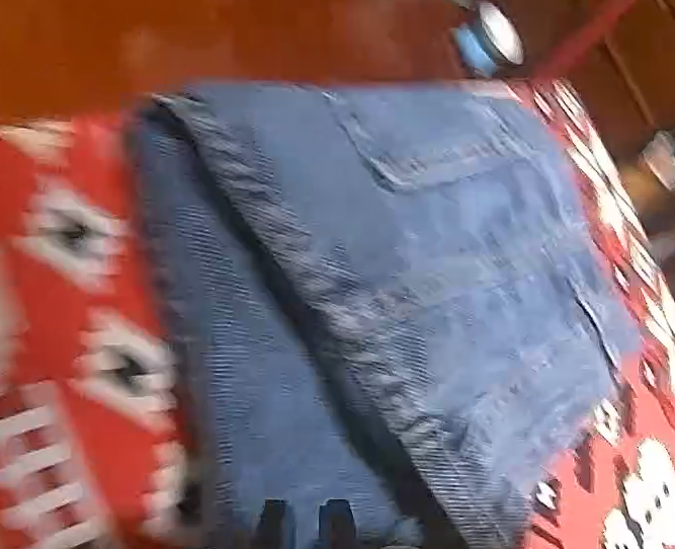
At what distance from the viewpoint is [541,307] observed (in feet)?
1.119

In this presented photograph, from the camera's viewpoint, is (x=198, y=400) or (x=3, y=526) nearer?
(x=3, y=526)

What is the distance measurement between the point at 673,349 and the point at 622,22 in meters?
1.199

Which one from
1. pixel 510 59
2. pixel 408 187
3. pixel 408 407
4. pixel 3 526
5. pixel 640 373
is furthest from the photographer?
pixel 510 59

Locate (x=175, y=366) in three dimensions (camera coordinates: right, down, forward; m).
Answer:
(-0.051, 0.029, 0.233)

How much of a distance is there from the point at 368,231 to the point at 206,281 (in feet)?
0.211

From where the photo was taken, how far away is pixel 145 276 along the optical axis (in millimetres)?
240

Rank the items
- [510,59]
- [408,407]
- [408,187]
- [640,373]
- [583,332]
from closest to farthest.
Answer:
[408,407], [408,187], [583,332], [640,373], [510,59]

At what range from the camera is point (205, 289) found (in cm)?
23.4

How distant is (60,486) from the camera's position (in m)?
0.193

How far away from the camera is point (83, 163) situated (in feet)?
0.780

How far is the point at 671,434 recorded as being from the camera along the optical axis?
49.7 centimetres

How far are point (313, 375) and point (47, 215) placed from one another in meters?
0.099

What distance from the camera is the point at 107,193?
24.1 centimetres

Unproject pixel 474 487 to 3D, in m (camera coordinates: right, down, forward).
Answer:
(0.047, 0.072, 0.249)

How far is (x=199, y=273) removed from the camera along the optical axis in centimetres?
23.5

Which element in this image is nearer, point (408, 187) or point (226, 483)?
point (226, 483)

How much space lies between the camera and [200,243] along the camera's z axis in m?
0.238

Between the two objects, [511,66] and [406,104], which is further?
[511,66]

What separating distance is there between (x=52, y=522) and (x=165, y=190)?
111 millimetres

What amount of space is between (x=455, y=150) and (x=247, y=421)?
0.560 feet

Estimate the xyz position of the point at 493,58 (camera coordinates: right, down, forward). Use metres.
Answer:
(0.356, -0.498, 1.656)
